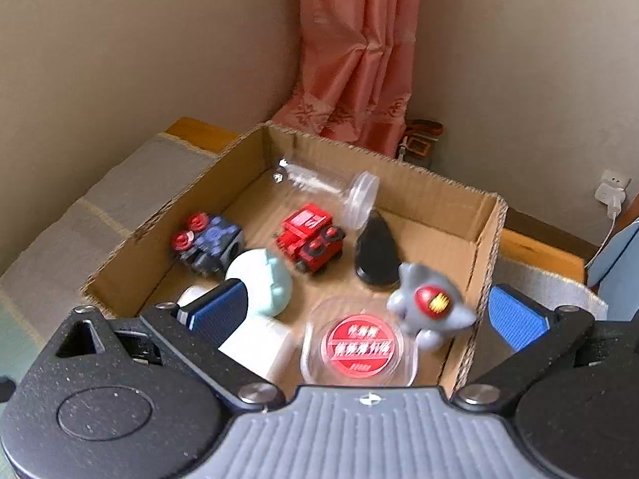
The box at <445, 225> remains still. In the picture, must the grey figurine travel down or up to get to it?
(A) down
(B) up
B

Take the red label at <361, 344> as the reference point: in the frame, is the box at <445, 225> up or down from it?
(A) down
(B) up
B

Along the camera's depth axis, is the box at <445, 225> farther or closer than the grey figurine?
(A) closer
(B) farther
B

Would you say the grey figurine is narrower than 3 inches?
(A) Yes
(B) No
A

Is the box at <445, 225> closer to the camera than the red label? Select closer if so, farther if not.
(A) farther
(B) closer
A

